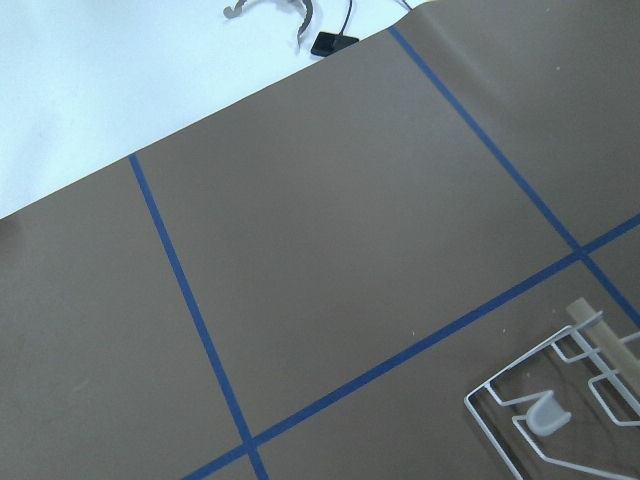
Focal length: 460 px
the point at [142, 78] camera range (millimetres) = 828
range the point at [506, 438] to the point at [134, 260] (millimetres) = 456
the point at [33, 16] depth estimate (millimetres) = 930
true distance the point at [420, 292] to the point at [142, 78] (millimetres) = 635
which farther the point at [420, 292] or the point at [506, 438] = point at [420, 292]
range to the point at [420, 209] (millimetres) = 558
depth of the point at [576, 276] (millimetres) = 506
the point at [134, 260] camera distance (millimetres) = 568
